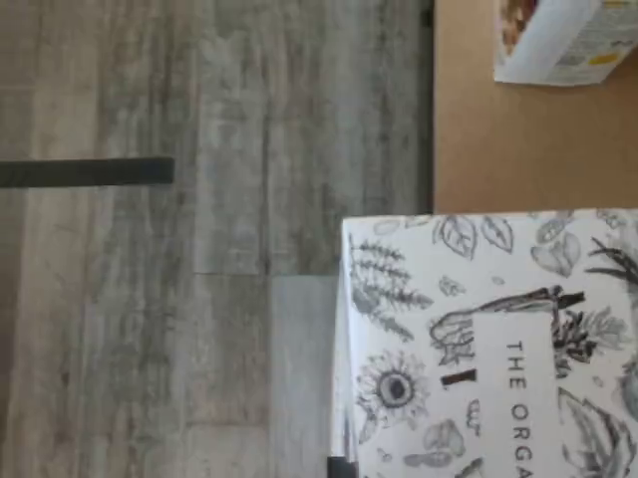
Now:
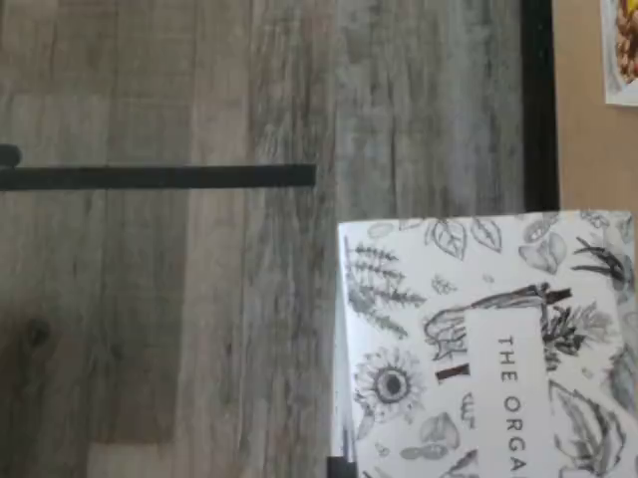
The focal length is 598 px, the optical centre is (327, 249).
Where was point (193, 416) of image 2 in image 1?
[23, 455]
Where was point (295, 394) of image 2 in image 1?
[140, 433]
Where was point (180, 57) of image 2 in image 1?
[24, 34]
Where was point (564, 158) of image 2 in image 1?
[441, 151]
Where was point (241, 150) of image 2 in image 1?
[89, 141]
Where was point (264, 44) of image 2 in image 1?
[119, 16]
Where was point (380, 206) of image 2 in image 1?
[248, 208]
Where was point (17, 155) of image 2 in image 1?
out of view
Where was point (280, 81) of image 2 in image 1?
[136, 59]
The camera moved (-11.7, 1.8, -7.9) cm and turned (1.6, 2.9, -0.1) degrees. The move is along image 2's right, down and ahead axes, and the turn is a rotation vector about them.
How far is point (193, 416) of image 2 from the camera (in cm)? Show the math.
In image 1: (23, 455)
Lens distortion: small
With the camera's turn undone = (23, 455) rotated by (-1.6, -2.9, 0.1) degrees = (-20, 479)
Disparity in x = -20 − 193 = -213 px
Pixels from centre = -20 − 327 = -347 px
Depth = (focal length × move right − pixels from centre × move ahead) ÷ disparity = (598 × (-11.7) − (-347) × (-7.9)) ÷ (-213) = (-6996.6 − 2741.3) ÷ (-213) = -9737.9 ÷ (-213) = 45.7 cm
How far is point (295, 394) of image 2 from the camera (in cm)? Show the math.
In image 1: (140, 433)
Lens distortion: small
With the camera's turn undone = (140, 433) rotated by (-1.6, -2.9, 0.1) degrees = (104, 454)
Disparity in x = 104 − 295 = -191 px
Pixels from centre = 104 − 327 = -223 px
Depth = (focal length × move right − pixels from centre × move ahead) ÷ disparity = (598 × (-11.7) − (-223) × (-7.9)) ÷ (-191) = (-6996.6 − 1761.7) ÷ (-191) = -8758.3 ÷ (-191) = 45.9 cm
